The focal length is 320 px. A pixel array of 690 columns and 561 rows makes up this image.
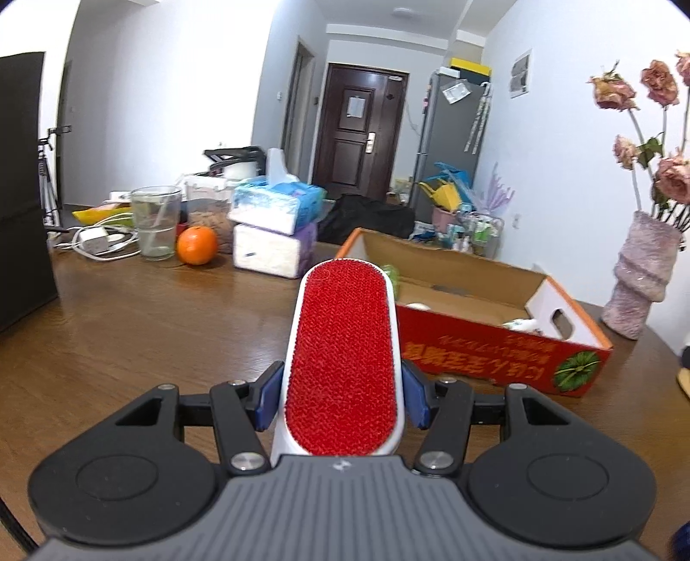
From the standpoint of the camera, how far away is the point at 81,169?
107.50 inches

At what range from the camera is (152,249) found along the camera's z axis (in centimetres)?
44.2

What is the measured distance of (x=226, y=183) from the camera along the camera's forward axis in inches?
17.90

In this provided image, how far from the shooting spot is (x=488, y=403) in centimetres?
9.3

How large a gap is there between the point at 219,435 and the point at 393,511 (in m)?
0.046

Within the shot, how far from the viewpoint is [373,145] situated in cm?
435.2

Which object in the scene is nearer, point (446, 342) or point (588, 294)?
point (446, 342)

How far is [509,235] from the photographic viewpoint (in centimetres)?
181.6

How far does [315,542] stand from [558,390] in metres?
0.362

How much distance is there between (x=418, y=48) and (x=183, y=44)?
3.143 metres

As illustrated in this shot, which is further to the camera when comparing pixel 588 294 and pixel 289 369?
pixel 588 294

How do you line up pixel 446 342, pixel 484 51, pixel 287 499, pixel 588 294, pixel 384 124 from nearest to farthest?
pixel 287 499, pixel 446 342, pixel 588 294, pixel 484 51, pixel 384 124

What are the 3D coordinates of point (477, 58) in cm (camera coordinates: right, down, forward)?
(150.0, -257.3, 272.4)

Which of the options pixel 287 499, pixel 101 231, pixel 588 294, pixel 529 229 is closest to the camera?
pixel 287 499

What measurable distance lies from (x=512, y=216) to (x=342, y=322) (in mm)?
2005

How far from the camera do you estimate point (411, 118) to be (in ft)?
13.388

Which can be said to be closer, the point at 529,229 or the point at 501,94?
the point at 529,229

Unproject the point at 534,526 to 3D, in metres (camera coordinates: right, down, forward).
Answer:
(0.032, 0.040, 0.036)

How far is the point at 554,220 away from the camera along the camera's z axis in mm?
1278

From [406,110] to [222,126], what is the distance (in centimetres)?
277.7

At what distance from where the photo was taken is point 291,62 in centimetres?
276.0

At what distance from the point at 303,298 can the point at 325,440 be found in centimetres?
7.7

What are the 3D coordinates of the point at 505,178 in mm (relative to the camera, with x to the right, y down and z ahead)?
(1142, -776, 1988)
